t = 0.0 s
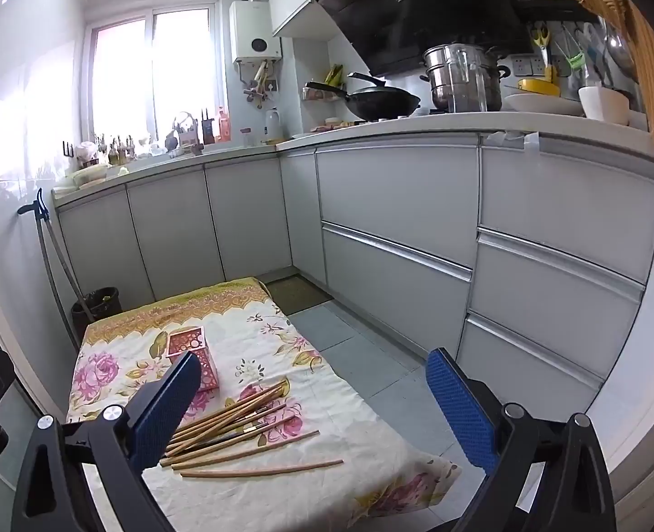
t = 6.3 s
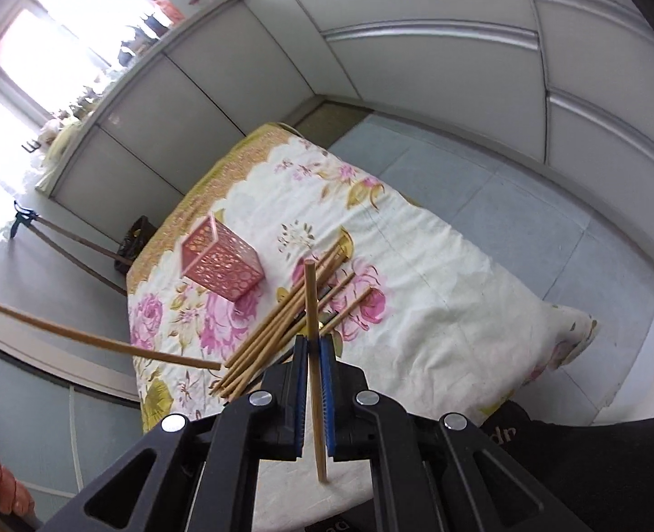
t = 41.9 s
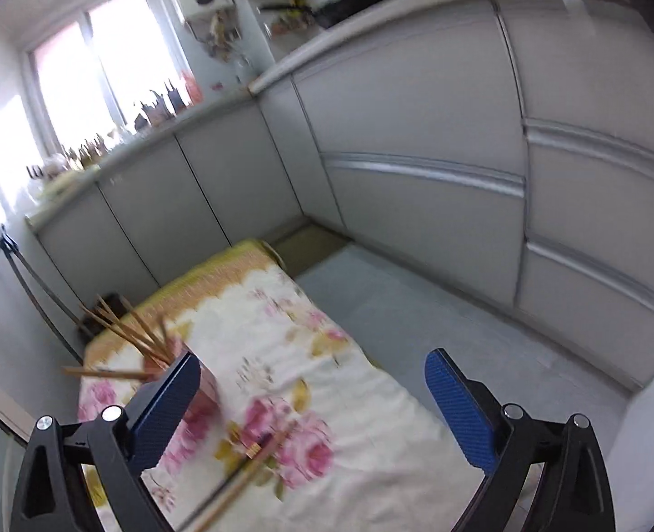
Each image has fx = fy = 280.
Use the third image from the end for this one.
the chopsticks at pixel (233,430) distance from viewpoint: 37cm
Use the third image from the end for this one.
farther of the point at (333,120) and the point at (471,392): the point at (333,120)
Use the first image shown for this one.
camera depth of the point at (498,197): 50cm
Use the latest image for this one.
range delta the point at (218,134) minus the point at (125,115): -18cm
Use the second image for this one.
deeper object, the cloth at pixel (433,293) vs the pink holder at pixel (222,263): the pink holder
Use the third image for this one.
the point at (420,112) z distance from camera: 50cm
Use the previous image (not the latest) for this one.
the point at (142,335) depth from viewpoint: 50cm
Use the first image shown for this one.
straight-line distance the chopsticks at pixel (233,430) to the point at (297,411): 11cm
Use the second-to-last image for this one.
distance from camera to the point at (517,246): 52cm
